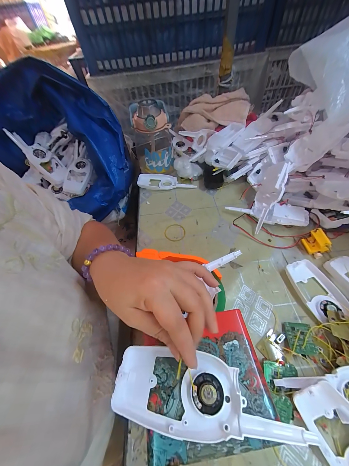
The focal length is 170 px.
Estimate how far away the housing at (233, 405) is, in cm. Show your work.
Edges: (110, 405), (318, 438)
True size ≈ 19.0 cm
Apparent size = √((318 − 110)² + (438 − 405)²) = 211 px
Distance = focal length × true size / apparent size = 170 × 19.0 / 211 = 15.3 cm
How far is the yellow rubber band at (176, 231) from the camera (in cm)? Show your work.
Edges: (164, 232), (185, 232)
True size ≈ 5.0 cm
Apparent size = 185 − 164 = 21 px
Distance = focal length × true size / apparent size = 170 × 5.0 / 21 = 40.5 cm
